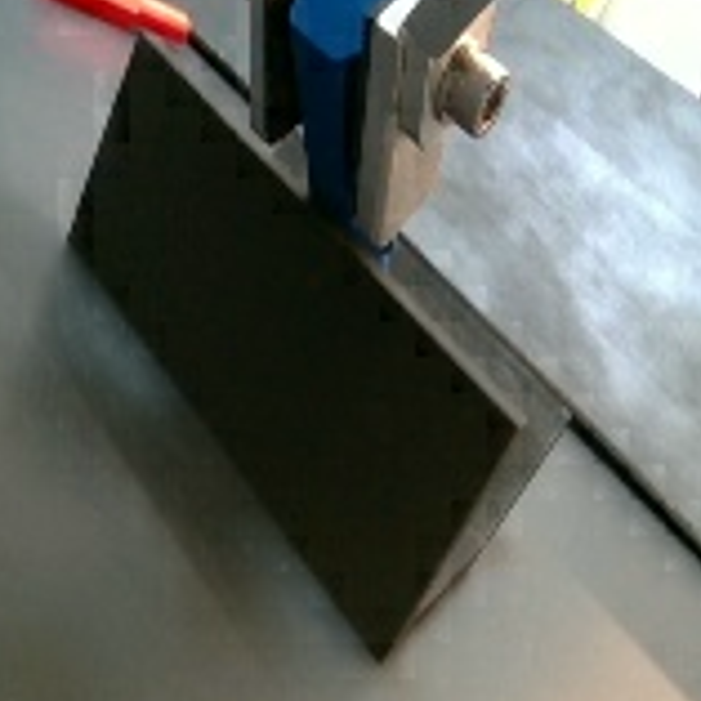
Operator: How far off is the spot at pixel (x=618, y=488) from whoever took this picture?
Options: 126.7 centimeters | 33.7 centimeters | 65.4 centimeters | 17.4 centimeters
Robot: 33.7 centimeters
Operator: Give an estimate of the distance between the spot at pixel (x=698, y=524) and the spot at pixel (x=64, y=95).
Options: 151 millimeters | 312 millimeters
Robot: 312 millimeters
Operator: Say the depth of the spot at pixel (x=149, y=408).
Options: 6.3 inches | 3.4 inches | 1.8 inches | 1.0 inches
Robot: 6.3 inches
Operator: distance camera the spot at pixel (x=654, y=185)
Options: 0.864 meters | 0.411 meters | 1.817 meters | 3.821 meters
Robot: 0.411 meters
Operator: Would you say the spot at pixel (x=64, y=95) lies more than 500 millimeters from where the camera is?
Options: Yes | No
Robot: No
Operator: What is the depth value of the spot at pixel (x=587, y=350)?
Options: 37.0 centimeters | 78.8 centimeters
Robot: 37.0 centimeters
